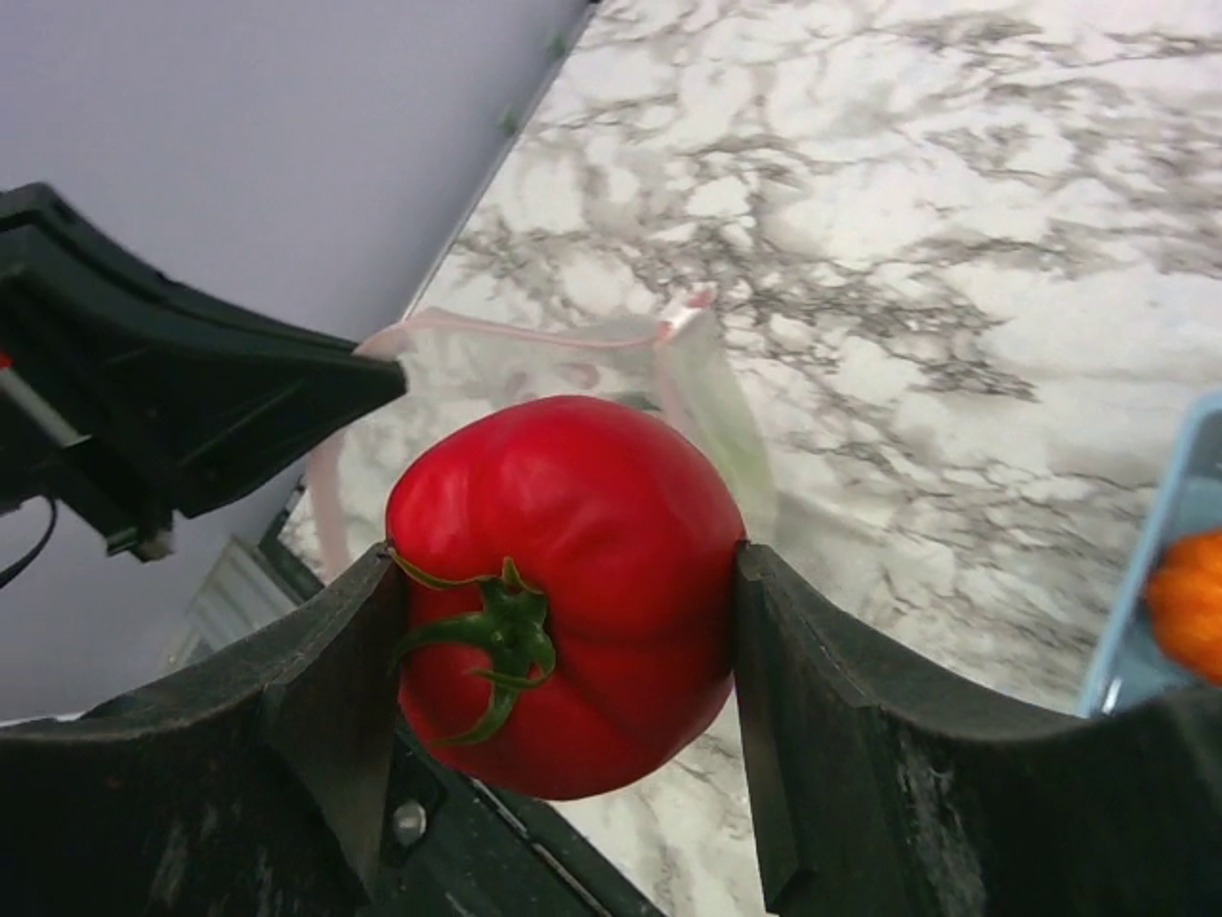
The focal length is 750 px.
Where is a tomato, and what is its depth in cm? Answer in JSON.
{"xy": [554, 488], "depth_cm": 12.8}
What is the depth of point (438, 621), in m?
0.13
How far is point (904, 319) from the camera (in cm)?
49.4
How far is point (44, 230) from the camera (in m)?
0.20
